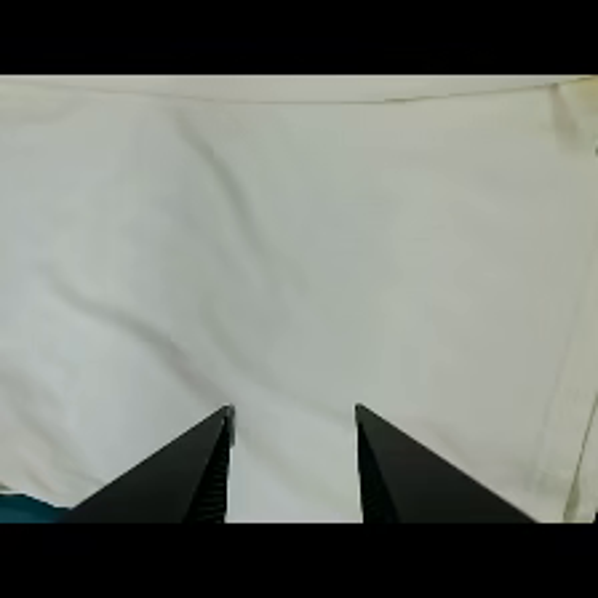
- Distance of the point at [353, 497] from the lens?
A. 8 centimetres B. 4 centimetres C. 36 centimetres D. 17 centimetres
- C. 36 centimetres
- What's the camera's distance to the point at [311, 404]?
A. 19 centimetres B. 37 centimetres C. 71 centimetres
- B. 37 centimetres
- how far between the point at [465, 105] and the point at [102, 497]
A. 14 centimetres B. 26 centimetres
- B. 26 centimetres
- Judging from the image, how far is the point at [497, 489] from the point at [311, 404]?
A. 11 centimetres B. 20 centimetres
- A. 11 centimetres
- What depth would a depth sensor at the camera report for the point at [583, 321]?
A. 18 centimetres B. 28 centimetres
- B. 28 centimetres
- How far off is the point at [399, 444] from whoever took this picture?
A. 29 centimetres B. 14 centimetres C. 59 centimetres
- B. 14 centimetres
